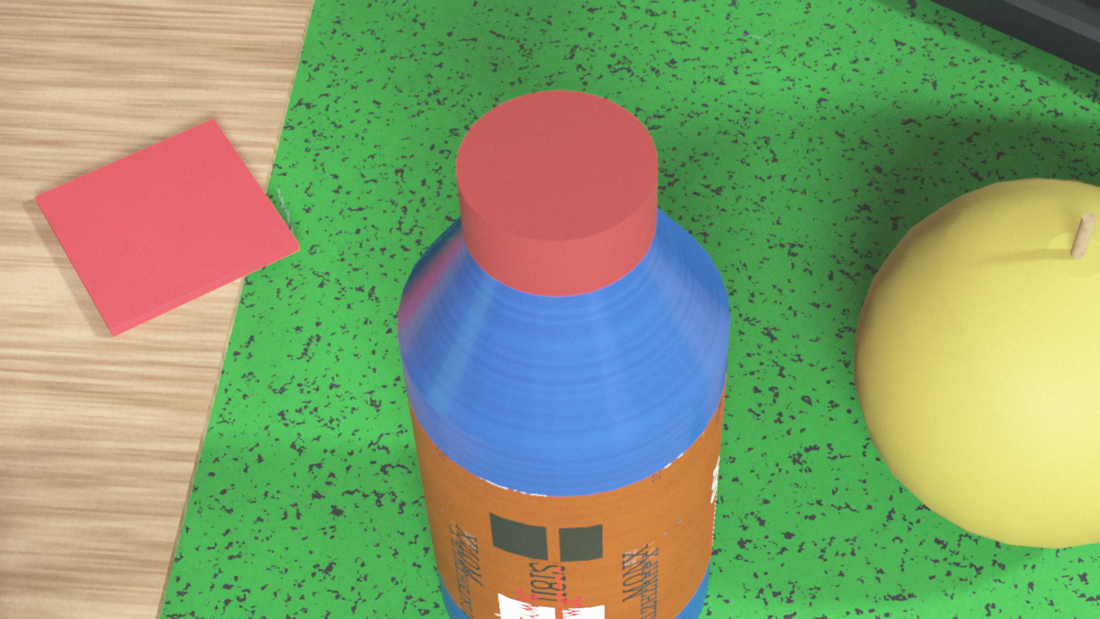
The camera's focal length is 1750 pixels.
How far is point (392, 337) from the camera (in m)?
0.393
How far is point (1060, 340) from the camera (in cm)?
30.9
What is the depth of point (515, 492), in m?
0.283
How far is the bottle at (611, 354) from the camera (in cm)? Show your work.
True span ≈ 5.3 cm
Edge pixels: (401, 354), (727, 354)
Apparent span = 727 − 401 = 326 px
Distance from the camera = focal length × true span / apparent span = 1750 × 5.3 / 326 = 28.5 cm
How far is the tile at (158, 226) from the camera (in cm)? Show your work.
True span ≈ 4.7 cm
Edge pixels: (74, 266), (256, 181)
Apparent span = √((256 − 74)² + (266 − 181)²) = 201 px
Distance from the camera = focal length × true span / apparent span = 1750 × 4.7 / 201 = 40.9 cm
